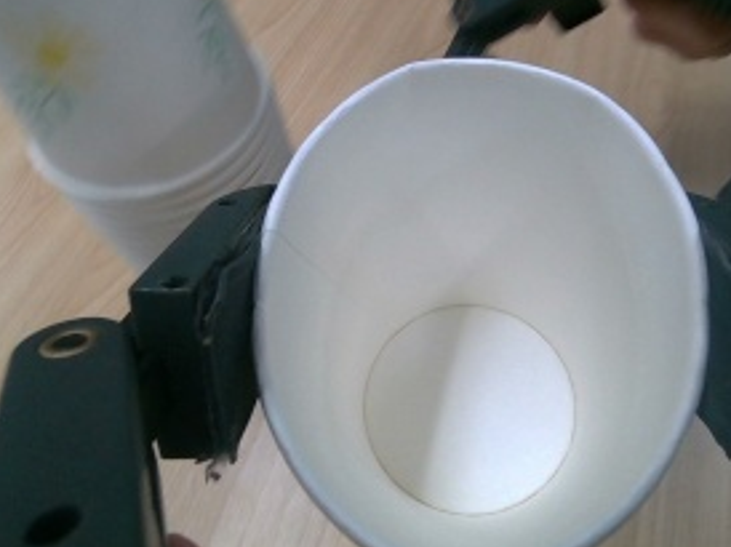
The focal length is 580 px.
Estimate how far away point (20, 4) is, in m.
0.116
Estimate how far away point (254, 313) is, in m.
0.085
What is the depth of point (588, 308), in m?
0.118
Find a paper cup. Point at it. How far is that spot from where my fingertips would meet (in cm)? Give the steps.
Where the fingertips would meet: pixel (478, 245), depth: about 11.2 cm
Paper cup: pixel (481, 302), depth: about 14.9 cm
Ahead = object depth - fingertip depth = 14.9 - 11.2 = 3.7 cm
Right of the fingertips: about 0.4 cm
Down from the fingertips: about 1.5 cm
Total distance = sqrt(ahead^2 + right^2 + down^2) = sqrt(3.7^2 + 0.4^2 + 1.5^2) = 4.0 cm
